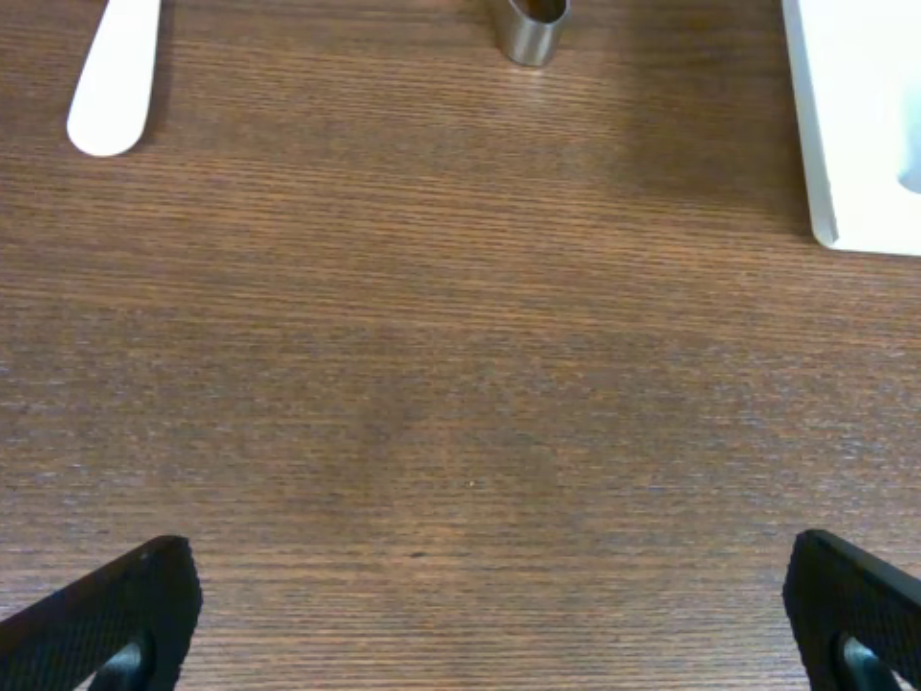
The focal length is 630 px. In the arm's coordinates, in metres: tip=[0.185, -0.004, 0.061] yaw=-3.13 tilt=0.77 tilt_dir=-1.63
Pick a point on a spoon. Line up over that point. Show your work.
Spoon: pixel (108, 108)
Spot straight below the gripper: (470, 559)
Error right in the image ≈ -0.116 m
Error up in the image ≈ 0.130 m
Image right, in the arm's axes = (cos(yaw), sin(yaw)) = (cos(-3.13), sin(-3.13)) = (-1.000, -0.012)
Image up, in the arm's axes = (-sin(yaw), cos(yaw)) = (0.012, -1.000)
Move = error right × image right + error up × image up = -0.116 × (-1.000, -0.012) + 0.130 × (0.012, -1.000) = (0.118, -0.129) m
Goal = tip + move = (0.185, -0.004) + (0.118, -0.129) = (0.303, -0.133) m
Length of the move = √(0.118² + (-0.129)²) = 0.175 m
Already lined up (within 0.02 m)? 0.175 ≥ 0.02, so no
